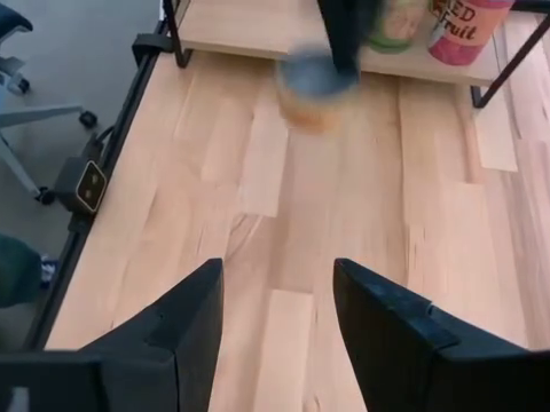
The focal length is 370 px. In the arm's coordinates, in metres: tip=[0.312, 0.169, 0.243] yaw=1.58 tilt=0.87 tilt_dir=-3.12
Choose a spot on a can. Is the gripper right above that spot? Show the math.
Can: pixel (471, 17)
Where the gripper would land: (263, 369)
Gap right in the image ≈ 0.232 m
Gap up in the image ≈ 0.341 m
Image right, in the arm's axes = (cos(yaw), sin(yaw)) = (cos(1.58), sin(1.58)) = (-0.009, 1.000)
Image up, in the arm's axes = (-sin(yaw), cos(yaw)) = (-1.000, -0.009)
Move = gap right × image right + gap up × image up = 0.232 × (-0.009, 1.000) + 0.341 × (-1.000, -0.009) = (-0.343, 0.229) m
Target = tip + move = (0.312, 0.169) + (-0.343, 0.229) = (-0.031, 0.398) m
Distance to move = √((-0.343)² + 0.229²) = 0.412 m
Lined up (within 0.02 m)? 0.412 ≥ 0.02, so no
